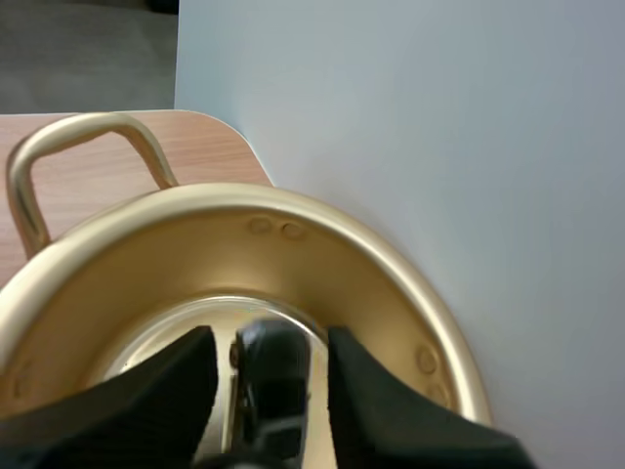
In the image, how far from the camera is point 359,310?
18.1cm

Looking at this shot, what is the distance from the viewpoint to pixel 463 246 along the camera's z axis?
15.3cm

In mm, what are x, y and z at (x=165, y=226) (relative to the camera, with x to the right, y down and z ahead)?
(-58, -5, 146)

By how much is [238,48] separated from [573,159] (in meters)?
0.233

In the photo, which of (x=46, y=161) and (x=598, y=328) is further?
(x=46, y=161)

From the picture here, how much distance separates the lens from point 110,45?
140.1cm

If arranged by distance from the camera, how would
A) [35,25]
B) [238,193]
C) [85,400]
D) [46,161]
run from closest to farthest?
[85,400] → [238,193] → [46,161] → [35,25]

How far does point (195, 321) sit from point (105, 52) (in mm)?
1550

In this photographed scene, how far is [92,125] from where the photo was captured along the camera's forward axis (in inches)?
4.96

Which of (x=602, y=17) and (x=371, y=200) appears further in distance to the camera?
(x=371, y=200)

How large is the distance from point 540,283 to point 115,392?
0.427ft

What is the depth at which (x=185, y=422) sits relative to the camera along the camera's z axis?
91 millimetres

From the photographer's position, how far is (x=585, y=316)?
120mm

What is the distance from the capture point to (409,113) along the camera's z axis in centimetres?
15.9

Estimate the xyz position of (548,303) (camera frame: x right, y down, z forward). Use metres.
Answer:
(0.080, 0.022, 0.129)

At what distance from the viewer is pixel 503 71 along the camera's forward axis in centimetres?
12.3

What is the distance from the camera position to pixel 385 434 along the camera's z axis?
0.056 meters

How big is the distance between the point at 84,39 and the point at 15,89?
0.378 metres

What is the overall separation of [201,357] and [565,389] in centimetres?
12.3

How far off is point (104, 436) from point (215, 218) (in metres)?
0.107

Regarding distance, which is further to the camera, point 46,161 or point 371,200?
point 46,161

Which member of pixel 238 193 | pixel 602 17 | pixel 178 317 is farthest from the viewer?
pixel 178 317

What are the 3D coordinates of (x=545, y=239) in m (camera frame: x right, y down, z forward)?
(0.077, 0.000, 0.125)
